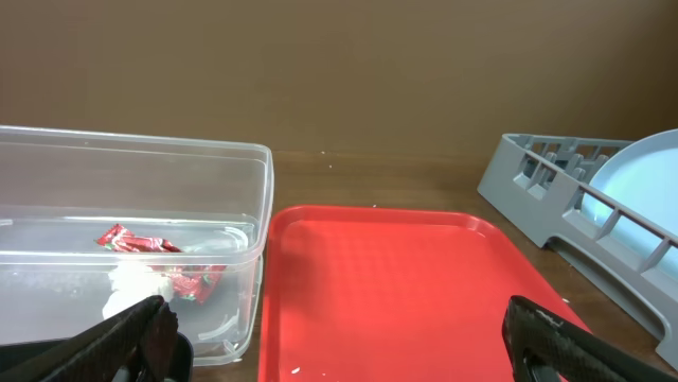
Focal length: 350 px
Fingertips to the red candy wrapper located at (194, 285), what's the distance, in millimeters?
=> approx 234 millimeters
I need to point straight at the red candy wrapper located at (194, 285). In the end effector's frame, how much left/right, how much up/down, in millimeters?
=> left 122 millimeters, then down 127 millimeters
